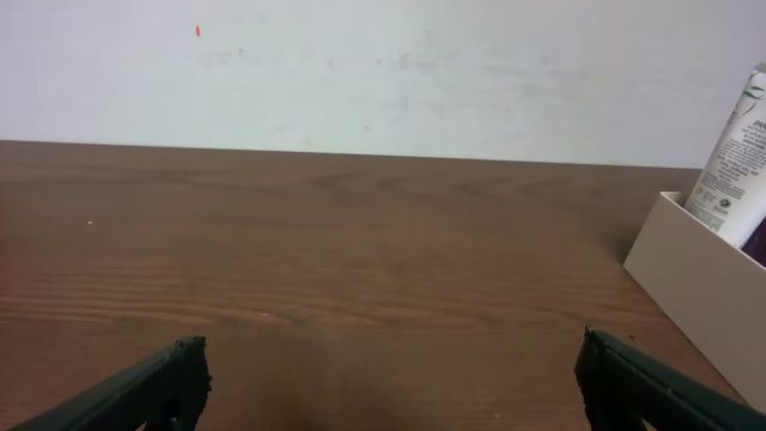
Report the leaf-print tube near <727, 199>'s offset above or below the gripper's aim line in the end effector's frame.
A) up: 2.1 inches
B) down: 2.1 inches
B
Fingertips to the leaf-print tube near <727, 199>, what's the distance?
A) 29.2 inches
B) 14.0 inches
B
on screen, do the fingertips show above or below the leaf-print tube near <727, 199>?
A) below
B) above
A
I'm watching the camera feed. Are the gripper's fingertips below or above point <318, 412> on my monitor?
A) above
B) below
A
